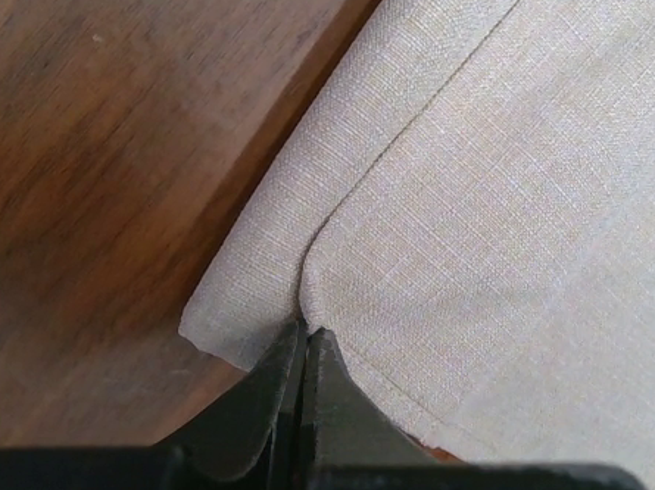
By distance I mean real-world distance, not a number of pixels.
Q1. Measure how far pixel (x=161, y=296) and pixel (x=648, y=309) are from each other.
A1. Straight line: 0.197 metres.

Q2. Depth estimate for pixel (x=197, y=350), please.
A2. The depth is 0.166 metres.

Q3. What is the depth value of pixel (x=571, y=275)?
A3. 0.211 metres, roughly.

